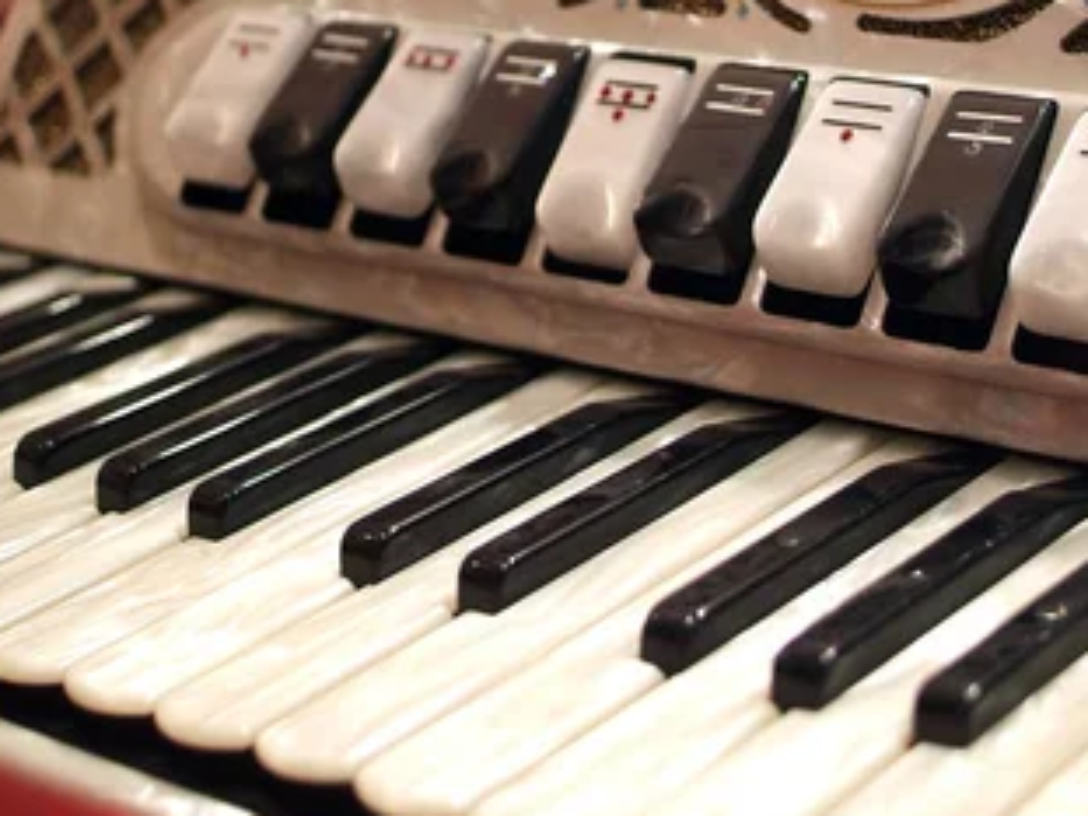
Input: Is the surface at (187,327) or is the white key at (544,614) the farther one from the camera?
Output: surface at (187,327)
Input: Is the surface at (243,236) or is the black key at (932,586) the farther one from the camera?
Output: surface at (243,236)
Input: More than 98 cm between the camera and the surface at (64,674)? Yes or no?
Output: No.
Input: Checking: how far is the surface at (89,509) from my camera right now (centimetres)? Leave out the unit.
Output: 56.3
